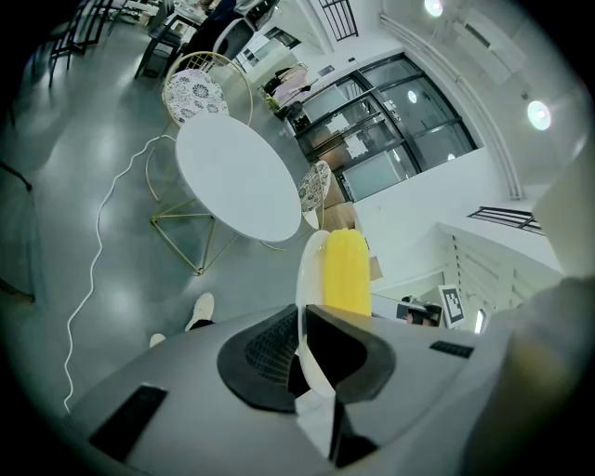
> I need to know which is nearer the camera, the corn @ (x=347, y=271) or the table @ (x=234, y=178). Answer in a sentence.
In the depth comparison of the corn @ (x=347, y=271) and the table @ (x=234, y=178), the closer one is the corn.
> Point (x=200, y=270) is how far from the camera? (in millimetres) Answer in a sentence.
Point (x=200, y=270) sits 719 mm from the camera.
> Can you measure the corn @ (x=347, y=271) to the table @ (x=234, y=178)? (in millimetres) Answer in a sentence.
The corn @ (x=347, y=271) and the table @ (x=234, y=178) are 356 mm apart.
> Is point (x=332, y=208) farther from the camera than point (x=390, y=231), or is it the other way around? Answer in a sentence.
Of the pair point (x=332, y=208) and point (x=390, y=231), the one farther out is point (x=390, y=231).
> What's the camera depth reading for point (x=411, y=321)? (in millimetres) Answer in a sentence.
Point (x=411, y=321) has a depth from the camera of 136 mm.
